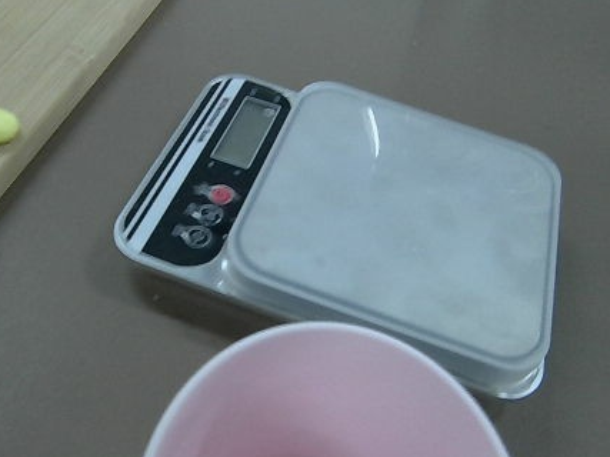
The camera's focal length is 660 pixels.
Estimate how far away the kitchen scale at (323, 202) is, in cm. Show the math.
Real size ≈ 19.8 cm
Edges: (167, 145), (553, 287)
Size in the image = sqrt((553 - 167)^2 + (287 - 145)^2) = 411 px
Distance = focal length * real size / size in the image = 660 * 19.8 / 411 = 31.8 cm
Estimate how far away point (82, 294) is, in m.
0.30
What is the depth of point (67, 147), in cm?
36.1
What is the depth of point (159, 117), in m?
0.39
